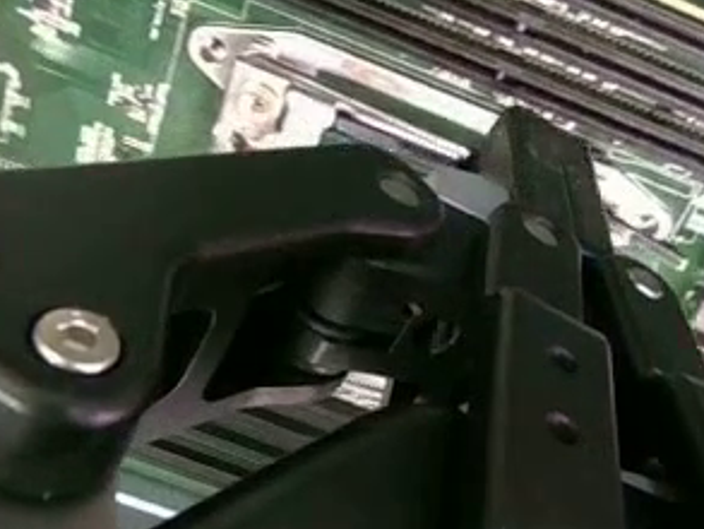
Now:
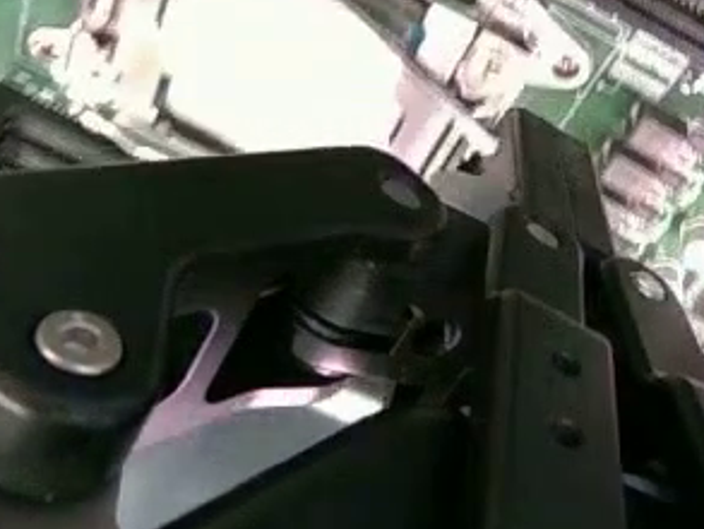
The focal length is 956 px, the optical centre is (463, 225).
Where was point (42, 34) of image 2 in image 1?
hidden
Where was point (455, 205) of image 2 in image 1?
on the gripper
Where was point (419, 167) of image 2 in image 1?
hidden
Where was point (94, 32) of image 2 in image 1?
hidden
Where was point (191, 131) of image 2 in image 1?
hidden
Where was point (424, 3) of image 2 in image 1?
hidden
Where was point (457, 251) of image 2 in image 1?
on the gripper
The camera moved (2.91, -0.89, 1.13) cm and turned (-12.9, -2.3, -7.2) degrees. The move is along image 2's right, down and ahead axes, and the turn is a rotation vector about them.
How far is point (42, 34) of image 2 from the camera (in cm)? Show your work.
In image 1: hidden, so can't triangulate
Depth by eye ≈ 20.0 cm
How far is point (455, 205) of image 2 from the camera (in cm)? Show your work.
In image 1: it moves with the camera, so can't triangulate
Depth by eye ≈ 13.1 cm
